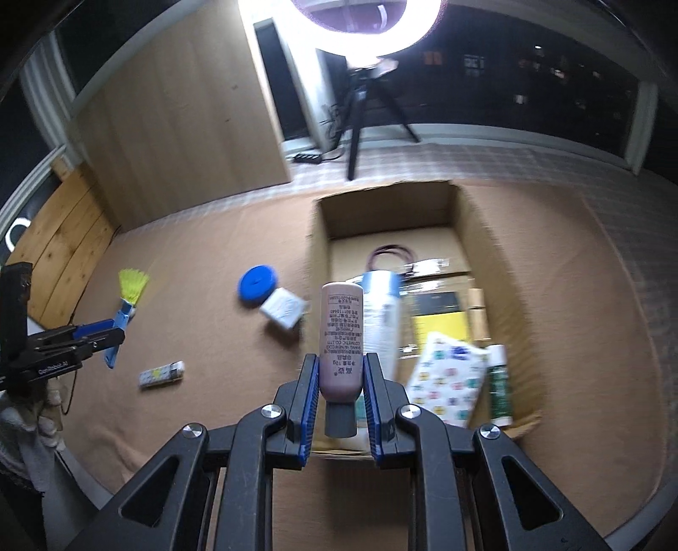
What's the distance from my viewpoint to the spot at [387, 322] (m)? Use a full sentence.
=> Seen from the camera, the spot at [387, 322] lies at a depth of 0.218 meters.
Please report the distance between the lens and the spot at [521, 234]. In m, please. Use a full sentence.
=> The photo places the spot at [521, 234] at a depth of 0.276 meters.
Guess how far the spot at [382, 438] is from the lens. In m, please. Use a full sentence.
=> From where the picture was taken, the spot at [382, 438] is about 0.071 meters away.
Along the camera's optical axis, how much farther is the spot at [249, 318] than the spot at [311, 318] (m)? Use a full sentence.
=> Relative to the spot at [311, 318], the spot at [249, 318] is further back by 0.083 meters.
